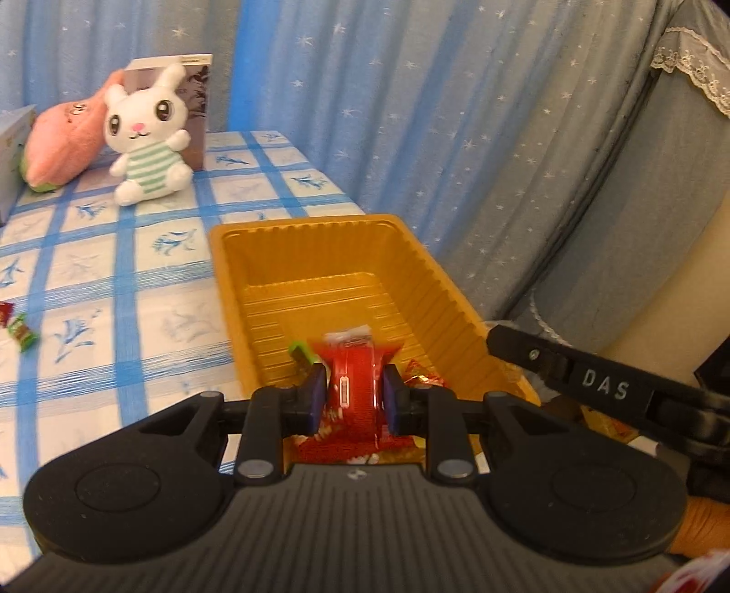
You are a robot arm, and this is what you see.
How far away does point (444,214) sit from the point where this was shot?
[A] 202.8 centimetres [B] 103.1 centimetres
B
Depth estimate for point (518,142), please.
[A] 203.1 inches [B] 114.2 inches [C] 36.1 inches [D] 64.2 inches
C
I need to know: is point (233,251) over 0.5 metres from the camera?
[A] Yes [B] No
B
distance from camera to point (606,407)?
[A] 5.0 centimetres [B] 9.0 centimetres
B
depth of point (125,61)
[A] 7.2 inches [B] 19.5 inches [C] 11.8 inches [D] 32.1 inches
B
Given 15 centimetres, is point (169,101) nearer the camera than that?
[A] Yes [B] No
B
